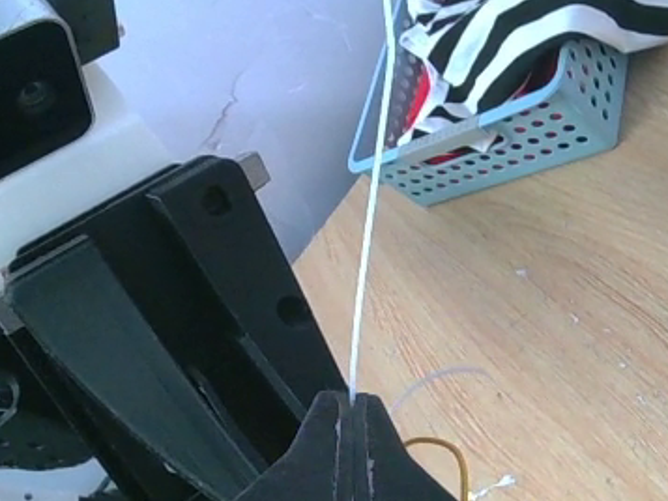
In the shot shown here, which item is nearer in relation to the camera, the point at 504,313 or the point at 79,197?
the point at 79,197

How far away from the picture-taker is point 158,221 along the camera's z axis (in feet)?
0.591

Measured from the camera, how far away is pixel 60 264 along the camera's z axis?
16.7 centimetres

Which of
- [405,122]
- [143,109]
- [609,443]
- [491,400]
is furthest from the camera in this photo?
[143,109]

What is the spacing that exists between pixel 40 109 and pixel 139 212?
3.2cm

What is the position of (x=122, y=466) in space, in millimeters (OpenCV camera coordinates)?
(-54, 55, 185)

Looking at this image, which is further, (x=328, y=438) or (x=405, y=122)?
(x=405, y=122)

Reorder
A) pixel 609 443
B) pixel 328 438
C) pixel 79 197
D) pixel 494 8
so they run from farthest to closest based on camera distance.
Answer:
pixel 494 8 > pixel 609 443 > pixel 79 197 > pixel 328 438

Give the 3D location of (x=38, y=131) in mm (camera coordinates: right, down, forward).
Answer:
(-70, -28, 181)

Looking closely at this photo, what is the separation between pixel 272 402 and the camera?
0.571ft

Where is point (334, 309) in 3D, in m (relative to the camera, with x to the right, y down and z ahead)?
(0.000, 0.056, 0.693)

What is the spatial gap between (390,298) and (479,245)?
0.099 m

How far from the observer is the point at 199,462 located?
15.8 centimetres

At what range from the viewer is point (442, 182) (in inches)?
23.66

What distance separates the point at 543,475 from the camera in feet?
1.380

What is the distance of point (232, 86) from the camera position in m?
0.771

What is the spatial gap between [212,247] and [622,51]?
1.365 feet

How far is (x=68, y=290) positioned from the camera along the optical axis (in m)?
0.166

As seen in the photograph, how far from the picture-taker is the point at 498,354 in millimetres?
500

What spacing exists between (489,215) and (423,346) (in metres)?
0.116

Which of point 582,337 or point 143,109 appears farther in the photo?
point 143,109

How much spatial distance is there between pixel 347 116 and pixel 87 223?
663 mm

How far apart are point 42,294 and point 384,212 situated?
1.826 feet
